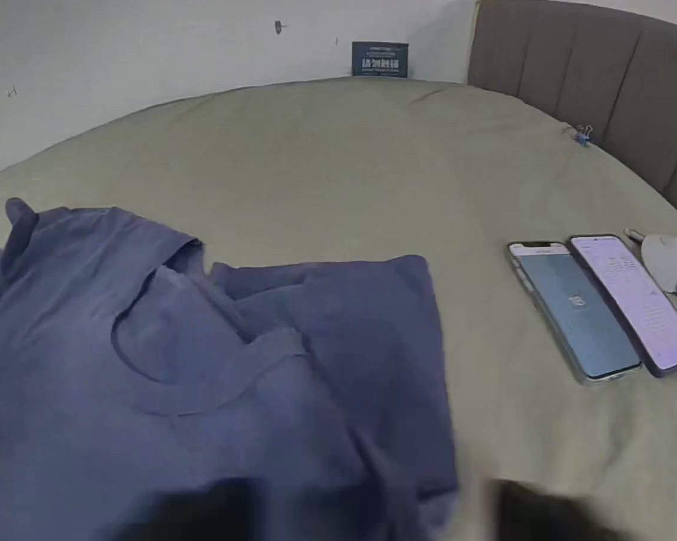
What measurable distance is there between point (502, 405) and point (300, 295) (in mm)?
163

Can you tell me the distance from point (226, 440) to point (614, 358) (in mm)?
274

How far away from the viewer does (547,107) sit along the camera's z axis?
569 mm

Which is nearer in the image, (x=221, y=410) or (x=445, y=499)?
(x=445, y=499)

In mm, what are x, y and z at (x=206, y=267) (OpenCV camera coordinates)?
(-107, -5, 263)

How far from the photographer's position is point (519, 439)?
0.152 metres

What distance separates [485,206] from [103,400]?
0.383m

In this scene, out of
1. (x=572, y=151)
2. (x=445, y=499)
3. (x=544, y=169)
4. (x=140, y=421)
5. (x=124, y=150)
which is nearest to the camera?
(x=445, y=499)

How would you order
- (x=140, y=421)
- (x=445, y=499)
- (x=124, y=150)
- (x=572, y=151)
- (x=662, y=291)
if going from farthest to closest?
(x=124, y=150) → (x=572, y=151) → (x=662, y=291) → (x=140, y=421) → (x=445, y=499)

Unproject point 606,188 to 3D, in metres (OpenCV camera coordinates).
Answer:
(0.345, -0.128, 0.349)

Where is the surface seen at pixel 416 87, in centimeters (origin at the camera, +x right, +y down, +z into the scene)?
(18.2, -47.4, 77.7)

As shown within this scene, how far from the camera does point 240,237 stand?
0.290 m

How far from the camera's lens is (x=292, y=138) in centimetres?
47.2

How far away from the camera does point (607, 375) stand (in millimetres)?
174

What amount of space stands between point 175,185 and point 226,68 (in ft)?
2.486

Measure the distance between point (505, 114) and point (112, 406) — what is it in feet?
2.335

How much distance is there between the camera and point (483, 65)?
2.652 ft

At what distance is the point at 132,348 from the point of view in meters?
0.241

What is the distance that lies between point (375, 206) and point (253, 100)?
574 millimetres

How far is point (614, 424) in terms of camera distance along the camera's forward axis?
14.8 centimetres

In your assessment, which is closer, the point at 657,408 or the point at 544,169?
the point at 657,408

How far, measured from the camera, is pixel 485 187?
1.147ft

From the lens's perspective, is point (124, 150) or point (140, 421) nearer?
point (140, 421)
